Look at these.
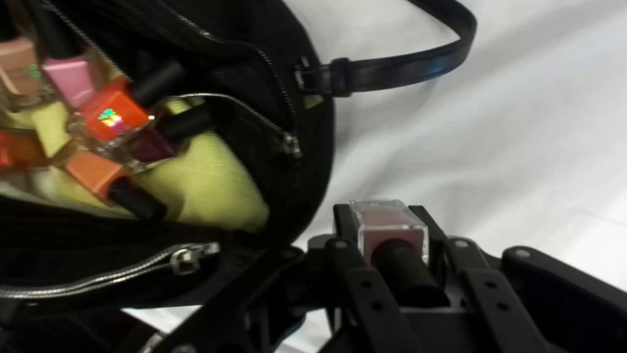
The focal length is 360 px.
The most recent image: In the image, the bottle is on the left.
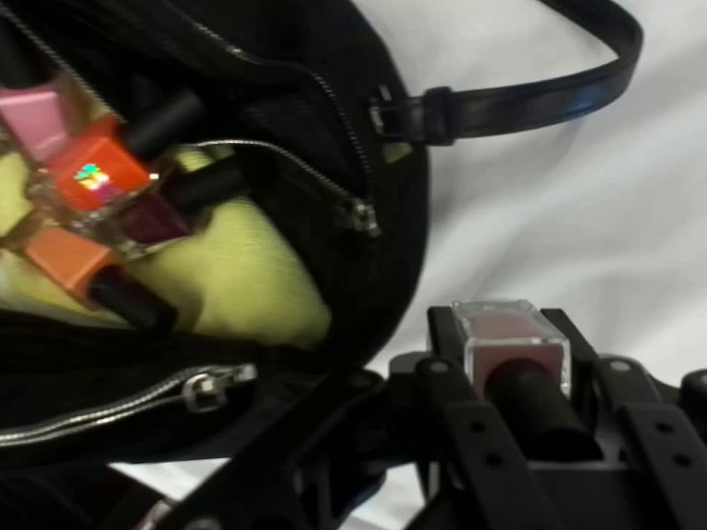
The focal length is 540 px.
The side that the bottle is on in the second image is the left.
